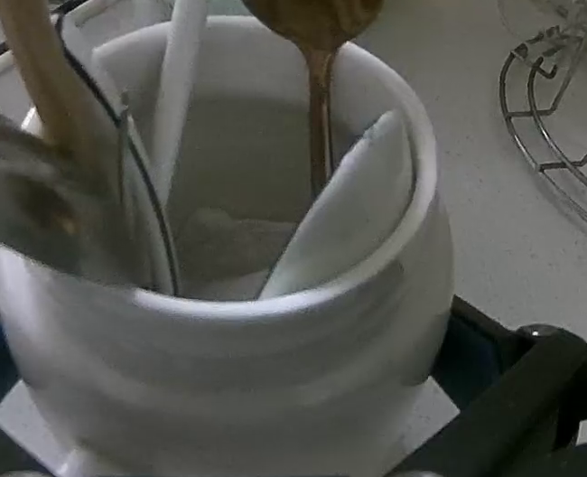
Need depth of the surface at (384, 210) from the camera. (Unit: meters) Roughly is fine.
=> Around 0.09 meters.
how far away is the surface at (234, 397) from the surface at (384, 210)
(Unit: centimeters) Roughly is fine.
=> Around 3 centimeters.
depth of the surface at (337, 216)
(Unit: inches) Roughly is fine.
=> About 3 inches from the camera.
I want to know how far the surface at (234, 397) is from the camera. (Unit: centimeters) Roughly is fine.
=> It's roughly 9 centimeters from the lens.
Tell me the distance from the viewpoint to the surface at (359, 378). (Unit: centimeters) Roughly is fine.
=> The depth is 9 centimeters.
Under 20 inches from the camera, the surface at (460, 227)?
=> yes
